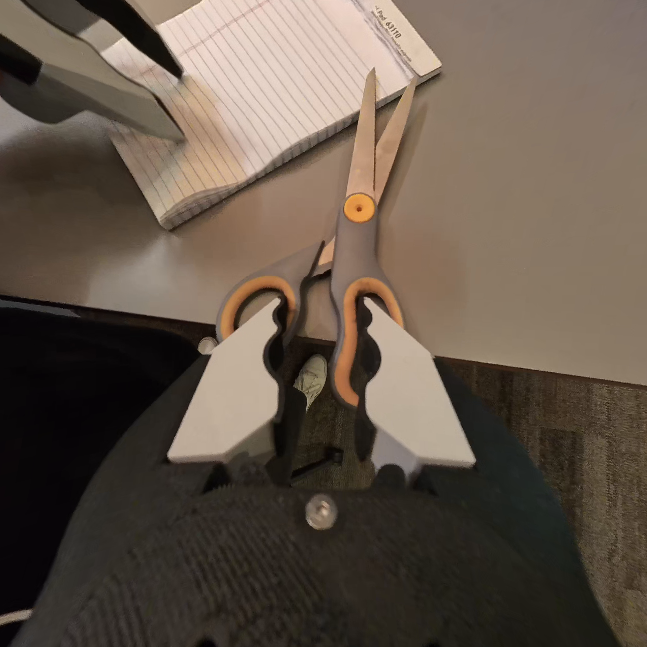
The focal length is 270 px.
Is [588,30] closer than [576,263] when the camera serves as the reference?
No

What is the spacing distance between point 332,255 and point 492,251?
0.095m

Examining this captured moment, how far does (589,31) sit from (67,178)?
1.153 feet

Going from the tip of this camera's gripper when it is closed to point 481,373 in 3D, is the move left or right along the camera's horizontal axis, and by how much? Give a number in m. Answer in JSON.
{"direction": "right", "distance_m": 0.614}

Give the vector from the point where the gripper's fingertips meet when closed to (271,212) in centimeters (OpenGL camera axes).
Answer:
(-3.1, 5.2, -1.1)

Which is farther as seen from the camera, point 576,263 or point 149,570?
point 576,263

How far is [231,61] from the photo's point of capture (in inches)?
6.88

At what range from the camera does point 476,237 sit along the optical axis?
161 millimetres

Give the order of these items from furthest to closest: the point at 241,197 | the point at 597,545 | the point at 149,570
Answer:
1. the point at 597,545
2. the point at 241,197
3. the point at 149,570

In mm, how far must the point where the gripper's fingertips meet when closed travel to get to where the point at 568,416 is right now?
1348

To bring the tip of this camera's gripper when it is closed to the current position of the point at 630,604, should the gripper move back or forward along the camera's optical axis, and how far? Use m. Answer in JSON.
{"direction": "forward", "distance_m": 0.796}

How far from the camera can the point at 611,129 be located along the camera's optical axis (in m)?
0.170

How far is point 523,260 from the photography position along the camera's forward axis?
0.520 ft

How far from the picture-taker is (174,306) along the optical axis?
0.509ft

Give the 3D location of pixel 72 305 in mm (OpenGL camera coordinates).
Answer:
(-145, 10, -157)

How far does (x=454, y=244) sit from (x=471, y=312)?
41 mm

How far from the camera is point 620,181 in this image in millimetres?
165

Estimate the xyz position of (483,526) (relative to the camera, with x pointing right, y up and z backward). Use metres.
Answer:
(0.028, -0.036, -0.048)

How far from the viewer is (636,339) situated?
151 mm

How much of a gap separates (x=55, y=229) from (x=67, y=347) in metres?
0.071

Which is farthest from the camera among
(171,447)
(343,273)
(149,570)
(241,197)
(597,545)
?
(597,545)

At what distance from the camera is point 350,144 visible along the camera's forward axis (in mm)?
170

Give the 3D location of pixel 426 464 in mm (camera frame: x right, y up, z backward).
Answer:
(24, -32, -62)

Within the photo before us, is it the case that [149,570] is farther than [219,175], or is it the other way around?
[219,175]

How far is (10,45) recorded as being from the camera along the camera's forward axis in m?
0.102

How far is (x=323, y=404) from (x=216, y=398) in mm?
1020

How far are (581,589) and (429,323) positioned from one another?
4.67 inches
